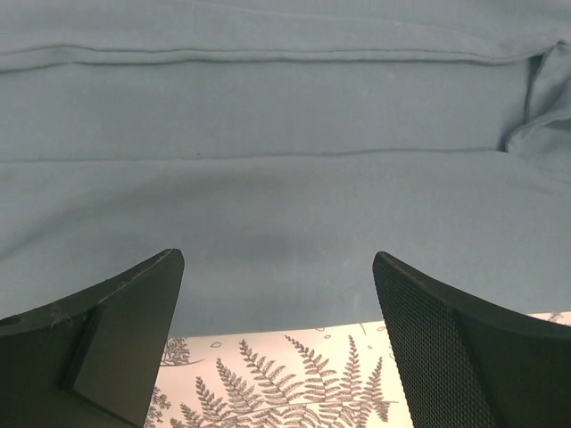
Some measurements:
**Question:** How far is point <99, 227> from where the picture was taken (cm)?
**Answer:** 20.8

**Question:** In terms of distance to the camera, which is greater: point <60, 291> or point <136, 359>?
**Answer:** point <60, 291>

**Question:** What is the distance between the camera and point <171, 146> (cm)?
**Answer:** 20.8

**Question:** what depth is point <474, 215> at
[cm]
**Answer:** 23.4

